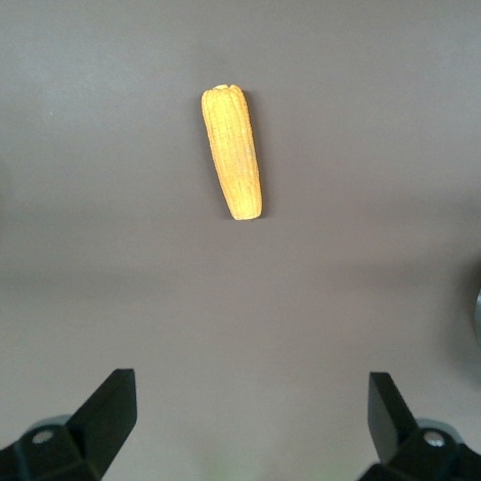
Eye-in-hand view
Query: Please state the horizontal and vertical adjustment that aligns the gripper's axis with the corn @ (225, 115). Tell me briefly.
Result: The gripper should go 0.048 m left and 0.161 m up.
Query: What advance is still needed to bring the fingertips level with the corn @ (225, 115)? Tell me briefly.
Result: 0.289 m.
